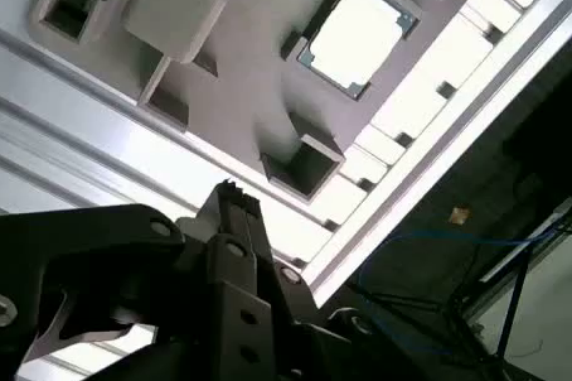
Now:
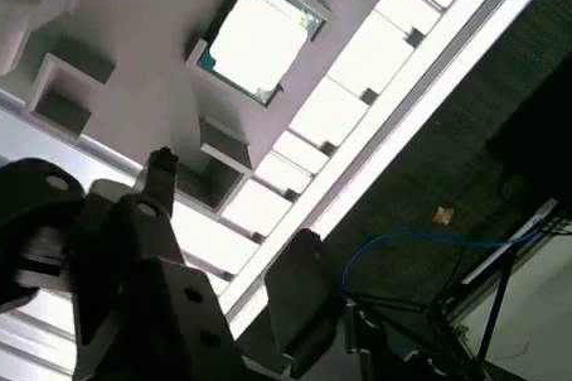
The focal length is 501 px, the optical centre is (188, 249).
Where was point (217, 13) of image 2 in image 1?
[317, 12]
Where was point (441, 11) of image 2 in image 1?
[521, 11]
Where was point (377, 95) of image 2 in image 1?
[455, 89]
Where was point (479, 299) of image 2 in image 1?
[494, 298]
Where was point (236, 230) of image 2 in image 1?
[310, 218]
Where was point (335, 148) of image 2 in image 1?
[412, 140]
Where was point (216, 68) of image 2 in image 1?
[313, 64]
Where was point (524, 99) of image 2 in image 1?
[539, 101]
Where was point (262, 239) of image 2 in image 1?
[336, 227]
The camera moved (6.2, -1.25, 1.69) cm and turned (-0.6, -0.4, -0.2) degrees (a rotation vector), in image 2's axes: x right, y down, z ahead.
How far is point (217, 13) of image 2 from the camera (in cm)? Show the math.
Same point in image 1: (317, 12)
Lens distortion: small
Corrected for the turn = (317, 12) rotated by (0.6, 0.4, 0.2) degrees = (322, 6)
Shift in x = 322 - 217 = 105 px
Pixels from centre = 322 - 188 = 134 px
Depth = (focal length * move right - pixels from centre * move ahead) / shift = (501 * 6.2 - 134 * 1.69) / 105 = (3106.2 - 226.46) / 105 = 2879.74 / 105 = 27.4 cm
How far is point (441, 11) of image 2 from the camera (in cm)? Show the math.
Same point in image 1: (521, 11)
Lens distortion: small
Corrected for the turn = (521, 11) rotated by (0.6, 0.4, 0.2) degrees = (529, 5)
Shift in x = 529 - 441 = 88 px
Pixels from centre = 529 - 188 = 341 px
Depth = (focal length * move right - pixels from centre * move ahead) / shift = (501 * 6.2 - 341 * 1.69) / 88 = (3106.2 - 576.29) / 88 = 2529.91 / 88 = 28.7 cm
